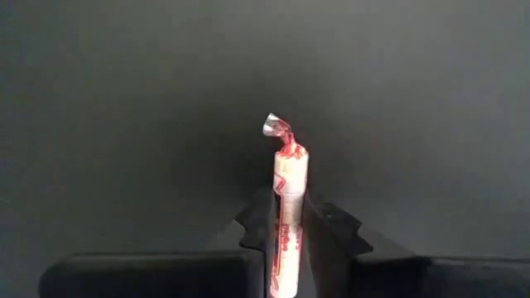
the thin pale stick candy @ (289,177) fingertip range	0.02 m
